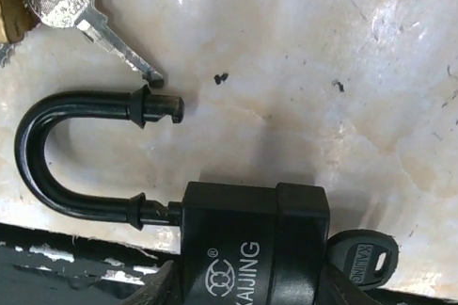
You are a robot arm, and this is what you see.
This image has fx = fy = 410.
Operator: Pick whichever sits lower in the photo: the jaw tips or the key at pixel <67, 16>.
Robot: the jaw tips
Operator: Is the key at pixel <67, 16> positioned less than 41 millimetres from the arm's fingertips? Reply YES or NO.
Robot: NO
